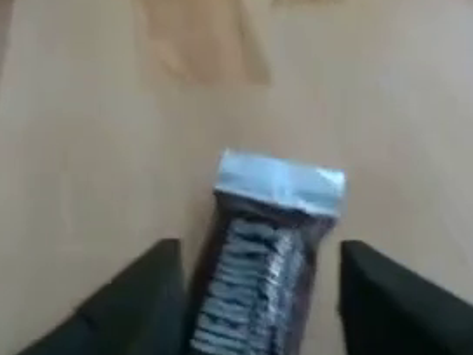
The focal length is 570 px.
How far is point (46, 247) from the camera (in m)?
0.14
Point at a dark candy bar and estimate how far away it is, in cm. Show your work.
Location: (246, 314)
Edges: (190, 317), (299, 339)
Apparent size = sqrt((299 - 190)**2 + (339 - 317)**2) = 111 px
Actual size ~ 2.3 cm
Depth = focal length * actual size / apparent size = 570 * 2.3 / 111 = 11.8 cm
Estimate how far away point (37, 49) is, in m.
0.20
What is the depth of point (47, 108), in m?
0.18
